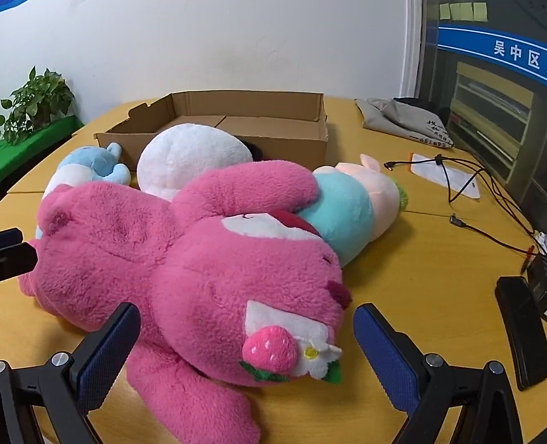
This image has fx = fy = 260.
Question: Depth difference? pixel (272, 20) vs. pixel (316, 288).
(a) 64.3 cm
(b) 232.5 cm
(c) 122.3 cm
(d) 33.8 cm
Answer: (a) 64.3 cm

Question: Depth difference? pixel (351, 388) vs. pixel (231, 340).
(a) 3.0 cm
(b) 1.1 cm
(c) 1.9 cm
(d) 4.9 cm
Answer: (d) 4.9 cm

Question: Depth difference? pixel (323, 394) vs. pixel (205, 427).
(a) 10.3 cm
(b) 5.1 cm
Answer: (b) 5.1 cm

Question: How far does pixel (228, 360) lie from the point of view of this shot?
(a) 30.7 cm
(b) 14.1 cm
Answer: (b) 14.1 cm

